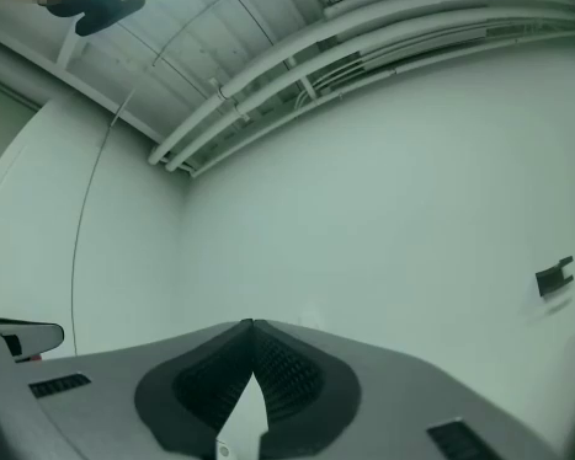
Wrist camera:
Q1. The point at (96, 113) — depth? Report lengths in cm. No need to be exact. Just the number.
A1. 100

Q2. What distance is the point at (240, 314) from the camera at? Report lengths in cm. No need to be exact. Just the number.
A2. 104

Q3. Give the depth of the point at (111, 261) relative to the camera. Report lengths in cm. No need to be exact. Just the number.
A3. 97

